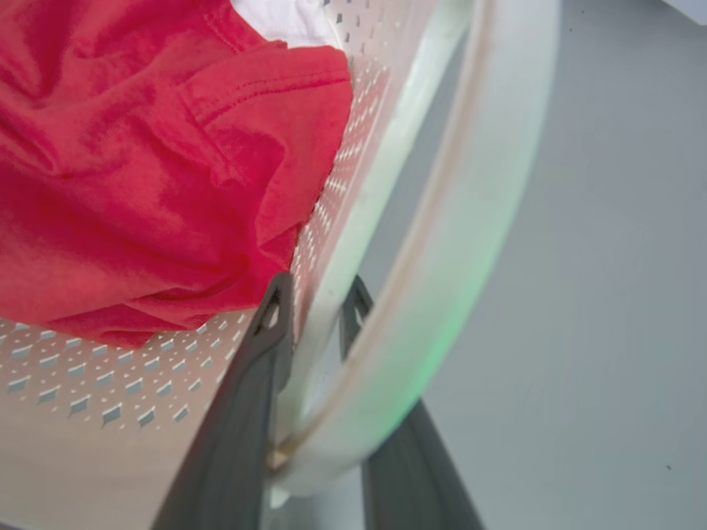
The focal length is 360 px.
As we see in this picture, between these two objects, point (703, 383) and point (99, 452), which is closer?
point (99, 452)

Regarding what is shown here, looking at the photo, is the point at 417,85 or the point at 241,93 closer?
the point at 417,85

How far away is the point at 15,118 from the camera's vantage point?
12.6 centimetres

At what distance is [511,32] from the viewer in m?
0.052

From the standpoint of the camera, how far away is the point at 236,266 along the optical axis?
0.579 feet

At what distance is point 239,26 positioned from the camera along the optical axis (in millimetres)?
182

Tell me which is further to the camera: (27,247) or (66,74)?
(66,74)

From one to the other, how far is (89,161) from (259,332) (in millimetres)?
123

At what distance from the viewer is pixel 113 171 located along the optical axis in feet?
0.470

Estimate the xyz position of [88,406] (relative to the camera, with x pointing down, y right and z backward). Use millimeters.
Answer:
(56, -103, -128)

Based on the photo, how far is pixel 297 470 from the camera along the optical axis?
0.218ft

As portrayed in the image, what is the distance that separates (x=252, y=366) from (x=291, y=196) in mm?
111

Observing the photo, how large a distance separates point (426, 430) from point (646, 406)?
0.863ft

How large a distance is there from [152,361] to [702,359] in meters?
0.325

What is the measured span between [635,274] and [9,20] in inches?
13.74

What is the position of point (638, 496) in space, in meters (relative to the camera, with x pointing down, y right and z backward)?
(0.156, 0.191, -0.257)

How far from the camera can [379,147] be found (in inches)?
3.35

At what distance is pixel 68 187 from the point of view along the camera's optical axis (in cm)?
13.6

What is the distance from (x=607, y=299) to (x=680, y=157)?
0.092 m

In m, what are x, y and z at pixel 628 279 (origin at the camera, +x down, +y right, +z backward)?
(0.009, 0.165, -0.235)

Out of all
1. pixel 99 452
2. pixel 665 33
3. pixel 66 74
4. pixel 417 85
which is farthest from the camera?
pixel 665 33

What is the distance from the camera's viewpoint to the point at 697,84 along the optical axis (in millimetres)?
220

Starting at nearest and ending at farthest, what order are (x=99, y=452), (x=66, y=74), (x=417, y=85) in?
1. (x=417, y=85)
2. (x=99, y=452)
3. (x=66, y=74)
